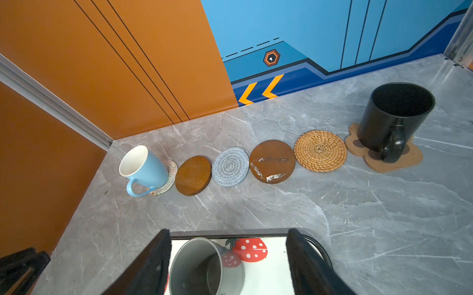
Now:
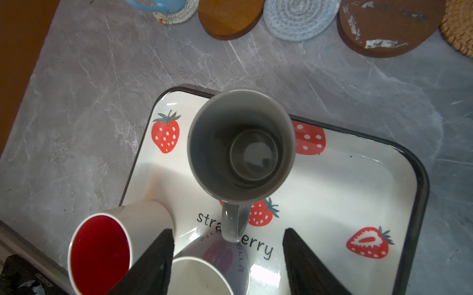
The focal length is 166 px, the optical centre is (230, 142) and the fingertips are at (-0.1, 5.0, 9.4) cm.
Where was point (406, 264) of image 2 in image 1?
out of view
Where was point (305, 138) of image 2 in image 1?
[254, 248]
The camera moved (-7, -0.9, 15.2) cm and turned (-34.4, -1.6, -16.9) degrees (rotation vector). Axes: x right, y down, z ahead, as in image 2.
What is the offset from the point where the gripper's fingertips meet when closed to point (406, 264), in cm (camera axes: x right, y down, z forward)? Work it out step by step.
Match in image 1: out of view, so can't triangulate
Depth by eye ≈ 16.5 cm
Right of the camera ≈ 17.4 cm
Down from the camera ≈ 11.3 cm
From the fingertips = (right, down, depth) - fingertips = (17.4, 11.3, 16.5) - (-0.1, 5.0, 9.4) = (17.5, 6.3, 7.1) cm
Between the fingers? no
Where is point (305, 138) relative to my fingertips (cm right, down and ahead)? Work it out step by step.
Match in image 1: (254, 248)
Lens distortion: small
With the camera's turn undone = (254, 248) rotated by (34.4, 1.6, 16.9) degrees = (241, 140)
Disparity in x = 241 - 305 = -64 px
Pixels from centre = 241 - 230 = 11 px
Depth = (focal length * move right - pixels from centre * move ahead) / disparity = (166 * (-7) - 11 * 15.2) / (-64) = (-1162 - 167.2) / (-64) = -1329.2 / (-64) = 20.8 cm
Right of the camera = (x - centre x) * depth / focal length = (305 - 230) * 20.8 / 166 = 9.4 cm
Down from the camera = (y - centre y) * depth / focal length = (138 - 142) * 20.8 / 166 = -0.5 cm
From the fingertips = (right, down, depth) - fingertips = (9.4, -0.5, 20.8) - (-0.1, 5.0, 9.4) = (9.5, -5.5, 11.4) cm
Between the fingers? no
